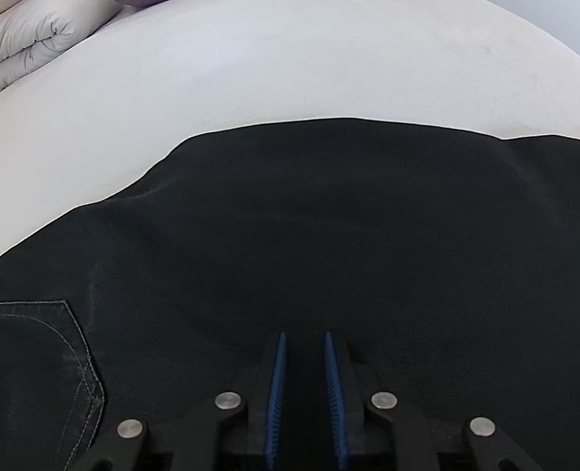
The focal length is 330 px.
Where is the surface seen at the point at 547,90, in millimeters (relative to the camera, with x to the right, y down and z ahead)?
(247, -147, 221)

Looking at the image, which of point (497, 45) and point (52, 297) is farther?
point (497, 45)

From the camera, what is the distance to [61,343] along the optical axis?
13.2cm

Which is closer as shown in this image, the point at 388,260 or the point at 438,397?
the point at 438,397

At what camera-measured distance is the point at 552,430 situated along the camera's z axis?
0.075m

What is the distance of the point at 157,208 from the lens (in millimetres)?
160

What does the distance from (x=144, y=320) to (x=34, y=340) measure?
0.254ft

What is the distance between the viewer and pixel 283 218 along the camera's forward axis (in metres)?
0.150

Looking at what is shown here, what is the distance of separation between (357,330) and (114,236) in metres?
0.132

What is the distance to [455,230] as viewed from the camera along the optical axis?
135 millimetres

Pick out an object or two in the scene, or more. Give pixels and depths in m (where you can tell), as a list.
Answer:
- folded grey duvet (17, 35)
- white bed (304, 45): 0.307 m

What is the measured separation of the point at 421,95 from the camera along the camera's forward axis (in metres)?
0.229

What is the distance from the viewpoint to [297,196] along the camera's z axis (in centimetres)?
15.6

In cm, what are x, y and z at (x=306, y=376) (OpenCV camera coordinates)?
(0.5, 5.0, 10.9)

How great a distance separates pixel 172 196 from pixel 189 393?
98mm

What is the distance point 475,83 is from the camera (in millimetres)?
234

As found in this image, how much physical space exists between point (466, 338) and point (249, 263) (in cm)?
9.4

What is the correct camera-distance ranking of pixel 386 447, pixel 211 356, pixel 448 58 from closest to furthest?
pixel 386 447, pixel 211 356, pixel 448 58
